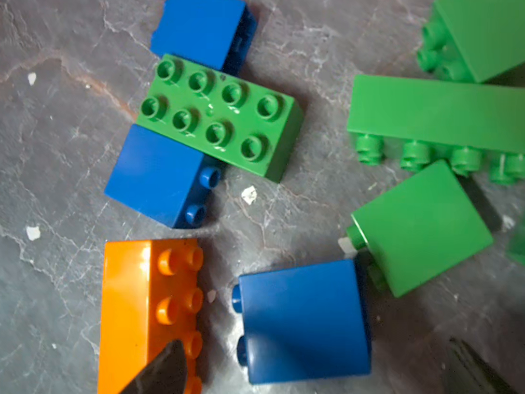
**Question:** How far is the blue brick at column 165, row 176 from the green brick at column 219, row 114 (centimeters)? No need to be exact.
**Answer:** 3

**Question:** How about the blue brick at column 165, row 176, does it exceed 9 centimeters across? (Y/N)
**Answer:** N

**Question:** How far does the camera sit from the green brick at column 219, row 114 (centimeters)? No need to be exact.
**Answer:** 13

